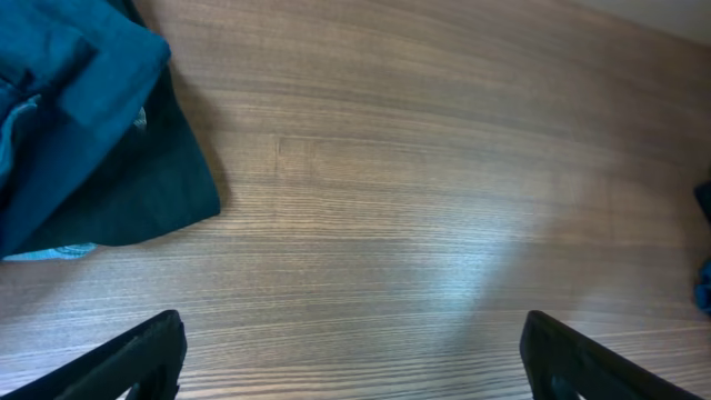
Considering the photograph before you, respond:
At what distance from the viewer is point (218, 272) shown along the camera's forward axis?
32.7 centimetres

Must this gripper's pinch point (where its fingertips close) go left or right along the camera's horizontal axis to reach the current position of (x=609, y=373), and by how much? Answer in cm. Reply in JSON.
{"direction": "right", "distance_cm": 4.6}

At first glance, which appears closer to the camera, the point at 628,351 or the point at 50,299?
the point at 50,299

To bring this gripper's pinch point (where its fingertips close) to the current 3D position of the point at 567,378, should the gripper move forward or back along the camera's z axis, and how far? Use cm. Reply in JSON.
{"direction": "back", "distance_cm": 1.9}

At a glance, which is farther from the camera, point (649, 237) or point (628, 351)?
point (649, 237)

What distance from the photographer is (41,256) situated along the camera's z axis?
261 millimetres

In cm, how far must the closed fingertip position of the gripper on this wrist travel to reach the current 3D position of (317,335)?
27.2

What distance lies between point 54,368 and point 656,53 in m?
0.924

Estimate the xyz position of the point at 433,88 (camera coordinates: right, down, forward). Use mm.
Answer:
(96, -139, 447)

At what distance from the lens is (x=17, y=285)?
276 millimetres

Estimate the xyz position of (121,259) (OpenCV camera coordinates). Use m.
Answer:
(-0.198, 0.050, 0.302)

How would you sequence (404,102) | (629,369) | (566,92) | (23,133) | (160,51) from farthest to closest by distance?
(566,92), (404,102), (160,51), (23,133), (629,369)

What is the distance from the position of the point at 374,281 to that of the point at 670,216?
1.696 feet

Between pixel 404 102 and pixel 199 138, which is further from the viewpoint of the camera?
pixel 404 102

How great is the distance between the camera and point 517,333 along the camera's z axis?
1.399 ft

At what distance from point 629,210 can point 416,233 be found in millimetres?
367

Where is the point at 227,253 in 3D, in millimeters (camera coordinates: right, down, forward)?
(-119, 49, 332)

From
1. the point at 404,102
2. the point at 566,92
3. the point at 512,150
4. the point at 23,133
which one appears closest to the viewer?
the point at 23,133

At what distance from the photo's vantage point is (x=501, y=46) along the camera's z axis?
500 millimetres

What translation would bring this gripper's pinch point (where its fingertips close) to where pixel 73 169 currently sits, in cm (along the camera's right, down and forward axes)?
(-18.3, -5.4, 13.6)

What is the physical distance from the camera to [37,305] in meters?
0.278

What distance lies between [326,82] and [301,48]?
0.150 ft

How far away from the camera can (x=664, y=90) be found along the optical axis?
2.031ft

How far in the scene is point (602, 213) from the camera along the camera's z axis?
0.513 metres

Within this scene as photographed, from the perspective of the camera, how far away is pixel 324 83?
0.397 m

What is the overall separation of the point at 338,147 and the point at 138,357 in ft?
1.075

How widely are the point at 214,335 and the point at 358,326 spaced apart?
0.135 metres
